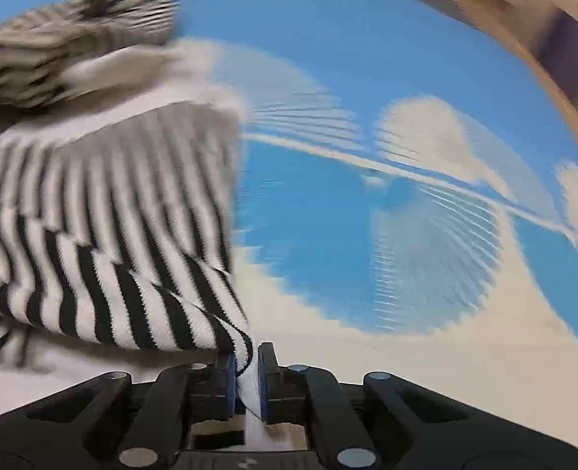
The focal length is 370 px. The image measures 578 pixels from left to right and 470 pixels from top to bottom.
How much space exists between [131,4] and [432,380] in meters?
0.460

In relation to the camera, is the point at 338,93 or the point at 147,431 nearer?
the point at 147,431

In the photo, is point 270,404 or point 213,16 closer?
point 270,404

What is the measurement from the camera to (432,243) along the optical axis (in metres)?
0.289

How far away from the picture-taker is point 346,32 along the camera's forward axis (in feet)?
1.611

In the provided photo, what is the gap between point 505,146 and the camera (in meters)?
0.440

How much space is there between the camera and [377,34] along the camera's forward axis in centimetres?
52.5

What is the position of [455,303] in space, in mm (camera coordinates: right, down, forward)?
(129, 50, 262)

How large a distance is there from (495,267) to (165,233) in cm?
27.9

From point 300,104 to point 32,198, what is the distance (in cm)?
25.0

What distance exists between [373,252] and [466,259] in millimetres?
96

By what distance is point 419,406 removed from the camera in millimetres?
76

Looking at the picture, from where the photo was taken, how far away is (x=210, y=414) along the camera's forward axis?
0.086 meters

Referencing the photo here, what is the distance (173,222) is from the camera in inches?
8.56

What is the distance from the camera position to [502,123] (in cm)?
48.2

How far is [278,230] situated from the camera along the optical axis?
250mm

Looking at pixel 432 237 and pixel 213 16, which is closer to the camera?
pixel 432 237

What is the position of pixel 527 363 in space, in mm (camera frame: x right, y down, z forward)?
(208, 102, 254)

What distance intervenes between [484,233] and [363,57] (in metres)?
0.281

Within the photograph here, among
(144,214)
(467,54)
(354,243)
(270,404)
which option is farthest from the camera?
(467,54)

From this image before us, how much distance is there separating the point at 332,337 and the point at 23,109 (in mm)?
307

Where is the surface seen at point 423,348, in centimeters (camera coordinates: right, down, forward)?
(9.3, 7.5, 23.2)

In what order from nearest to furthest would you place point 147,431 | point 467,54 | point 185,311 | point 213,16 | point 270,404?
point 147,431, point 270,404, point 185,311, point 213,16, point 467,54
